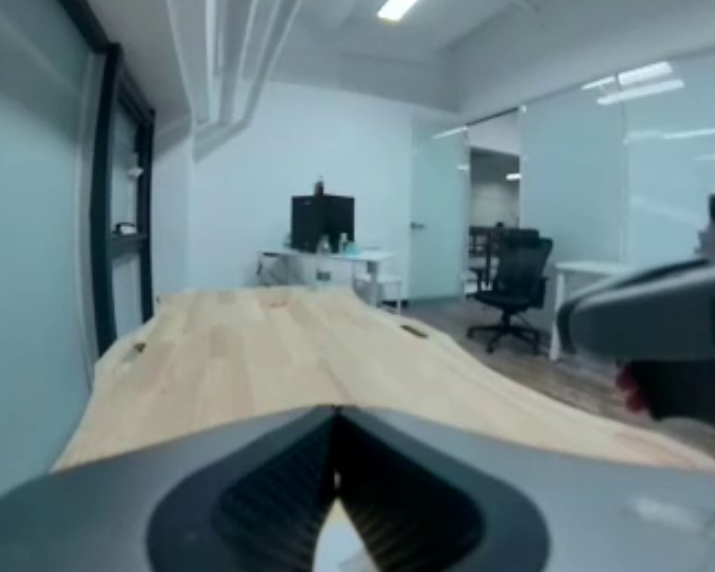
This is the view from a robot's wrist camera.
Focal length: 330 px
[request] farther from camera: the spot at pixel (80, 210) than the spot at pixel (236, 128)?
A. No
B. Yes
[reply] A
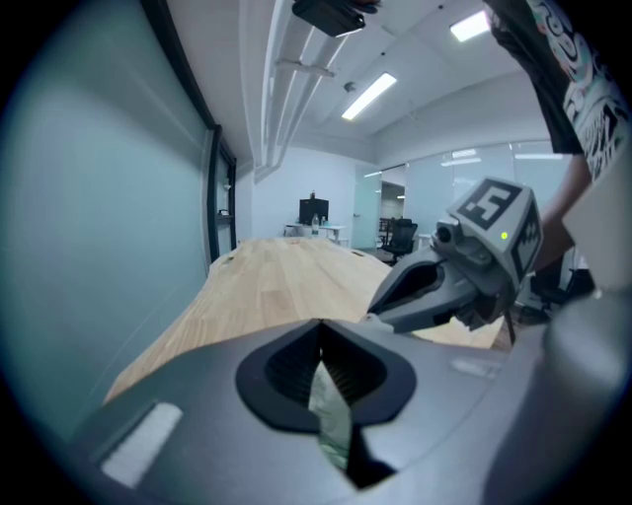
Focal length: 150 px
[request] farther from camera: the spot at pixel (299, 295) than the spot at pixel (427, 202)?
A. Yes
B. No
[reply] B
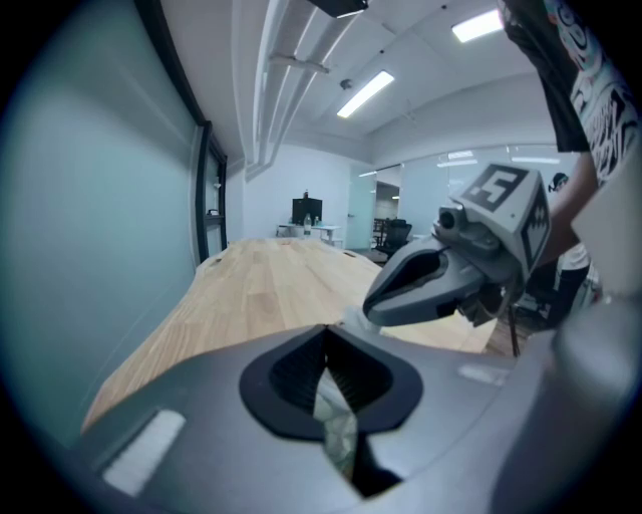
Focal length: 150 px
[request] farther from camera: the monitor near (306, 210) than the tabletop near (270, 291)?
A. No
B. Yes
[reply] B
